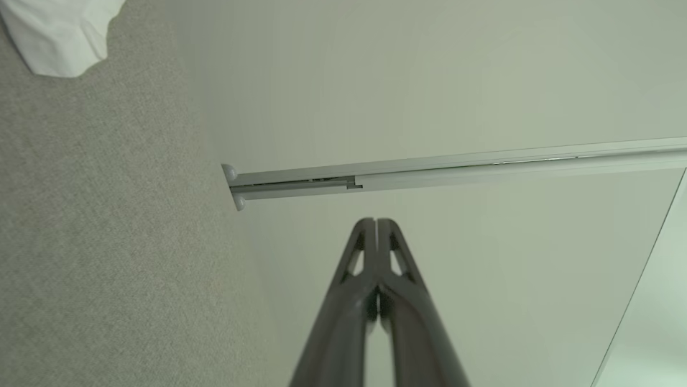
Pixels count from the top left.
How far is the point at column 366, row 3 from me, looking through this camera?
58.6 cm
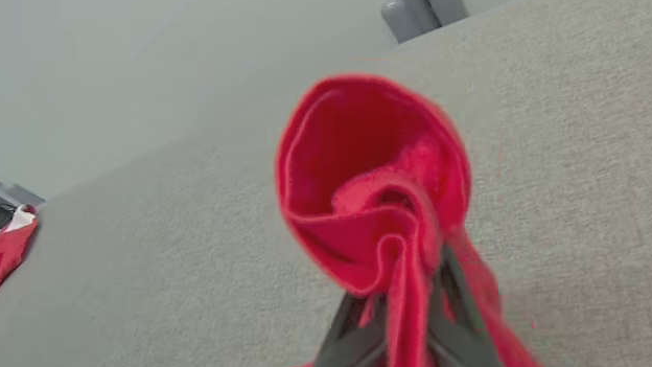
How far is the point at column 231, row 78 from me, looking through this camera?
86.7 cm
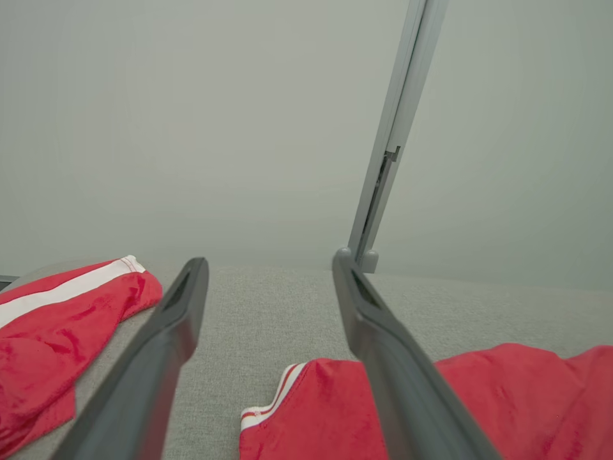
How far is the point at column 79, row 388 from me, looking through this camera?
22.3 cm
